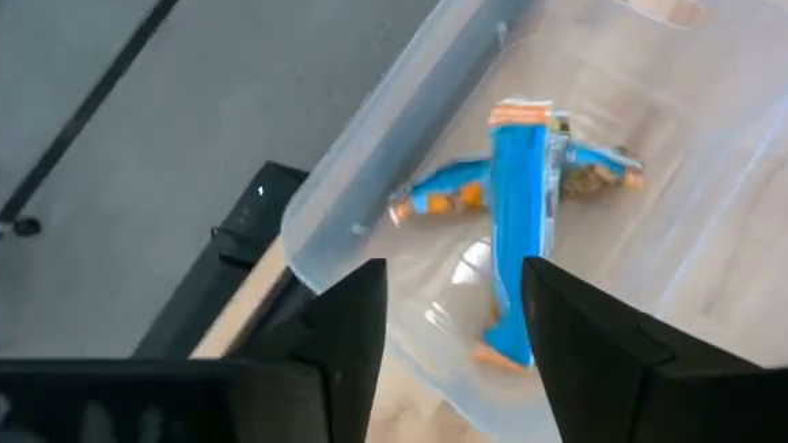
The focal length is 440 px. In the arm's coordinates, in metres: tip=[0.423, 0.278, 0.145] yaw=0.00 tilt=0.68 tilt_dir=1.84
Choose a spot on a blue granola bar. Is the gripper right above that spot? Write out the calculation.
Blue granola bar: at (519, 219)
Where the gripper would land: (492, 312)
Error right in the image ~ 0.018 m
Error up in the image ~ 0.041 m
Image right, in the arm's axes = (cos(yaw), sin(yaw)) = (cos(0.00), sin(0.00)) = (1.000, 0.000)
Image up, in the arm's axes = (-sin(yaw), cos(yaw)) = (0.000, 1.000)
Move = error right * image right + error up * image up = 0.018 * (1.000, 0.000) + 0.041 * (0.000, 1.000) = (0.018, 0.041) m
New position = tip + move = (0.423, 0.278) + (0.018, 0.041) = (0.441, 0.319) m
Distance to move = sqrt(0.018**2 + 0.041**2) = 0.045 m
Lined up (within 0.02 m)? 0.045 >= 0.02, so no
